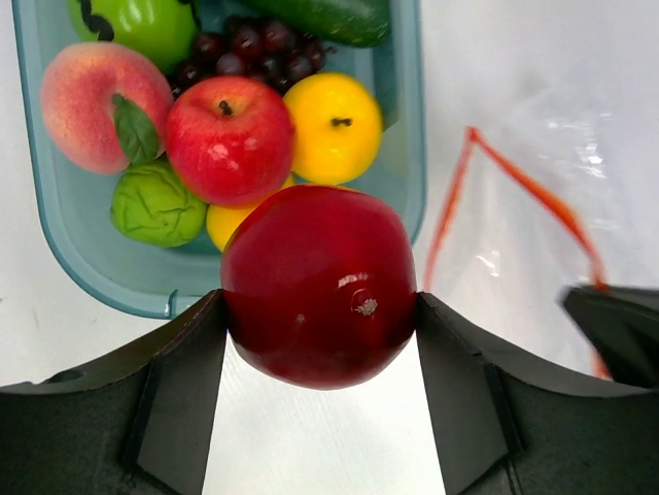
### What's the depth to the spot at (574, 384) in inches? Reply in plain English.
It's 2.6 in away.

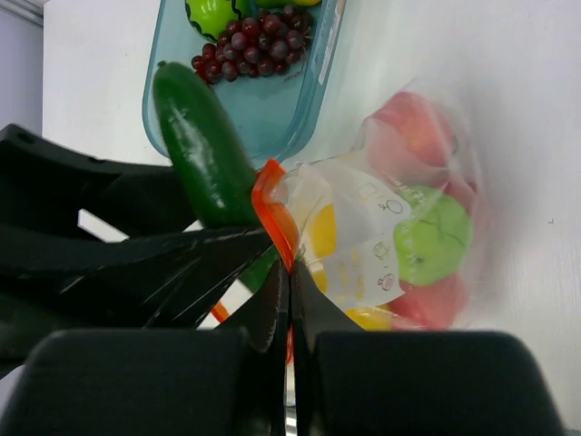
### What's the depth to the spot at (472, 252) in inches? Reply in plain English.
It's 13.3 in away.

